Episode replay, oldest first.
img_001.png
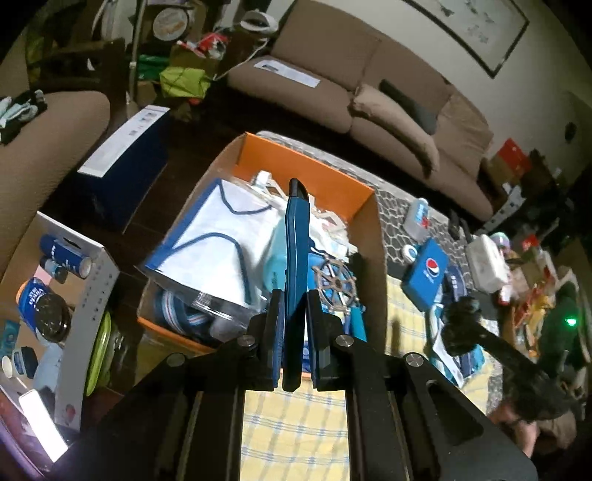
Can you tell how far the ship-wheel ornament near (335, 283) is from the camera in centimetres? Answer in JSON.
{"estimate_cm": 25.4}
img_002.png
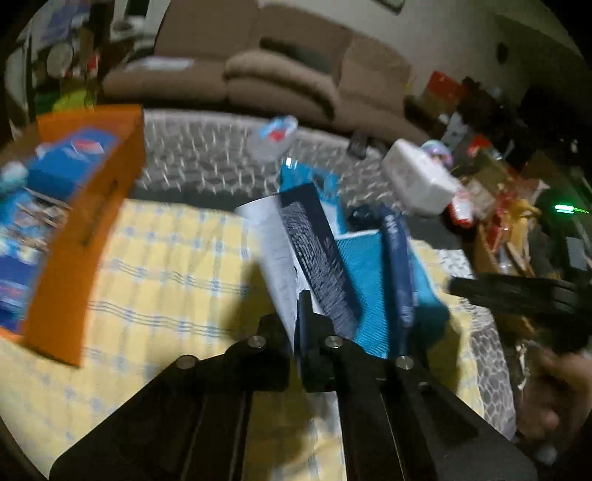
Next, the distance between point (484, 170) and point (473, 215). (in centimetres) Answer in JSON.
{"estimate_cm": 17.9}
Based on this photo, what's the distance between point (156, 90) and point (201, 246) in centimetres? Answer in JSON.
{"estimate_cm": 88.1}
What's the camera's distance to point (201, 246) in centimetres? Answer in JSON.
{"estimate_cm": 23.8}
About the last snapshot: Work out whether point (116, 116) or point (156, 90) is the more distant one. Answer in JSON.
{"estimate": "point (156, 90)"}
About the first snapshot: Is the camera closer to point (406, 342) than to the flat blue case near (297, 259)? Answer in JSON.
{"estimate": false}
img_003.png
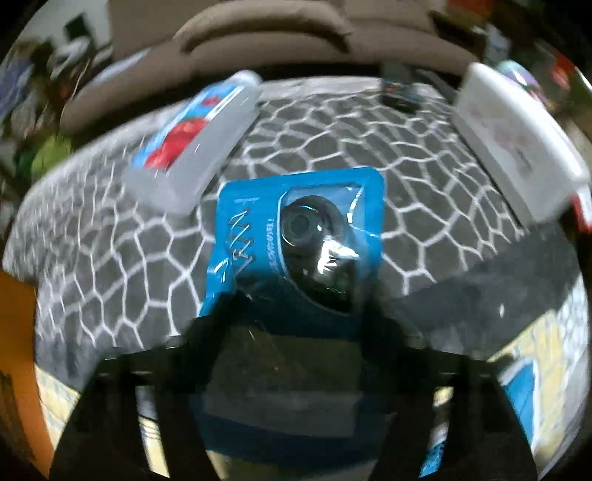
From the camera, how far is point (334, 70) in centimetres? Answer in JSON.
{"estimate_cm": 59.8}
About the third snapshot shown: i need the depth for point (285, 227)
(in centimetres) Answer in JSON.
{"estimate_cm": 11.9}
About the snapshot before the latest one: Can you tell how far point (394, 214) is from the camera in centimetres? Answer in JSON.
{"estimate_cm": 30.9}
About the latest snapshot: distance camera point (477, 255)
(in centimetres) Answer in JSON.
{"estimate_cm": 12.6}
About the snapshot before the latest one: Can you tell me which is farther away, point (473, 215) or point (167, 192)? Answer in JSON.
{"estimate": "point (473, 215)"}
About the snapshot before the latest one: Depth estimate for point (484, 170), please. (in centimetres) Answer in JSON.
{"estimate_cm": 49.9}
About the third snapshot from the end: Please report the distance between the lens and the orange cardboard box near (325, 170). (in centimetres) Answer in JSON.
{"estimate_cm": 35.6}
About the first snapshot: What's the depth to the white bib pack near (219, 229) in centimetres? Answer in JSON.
{"estimate_cm": 21.5}
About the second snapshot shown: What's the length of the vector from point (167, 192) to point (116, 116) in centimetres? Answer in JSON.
{"estimate_cm": 14.5}
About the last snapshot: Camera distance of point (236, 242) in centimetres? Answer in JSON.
{"estimate_cm": 12.1}
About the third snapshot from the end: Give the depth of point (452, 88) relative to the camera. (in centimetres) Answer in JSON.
{"estimate_cm": 113.7}
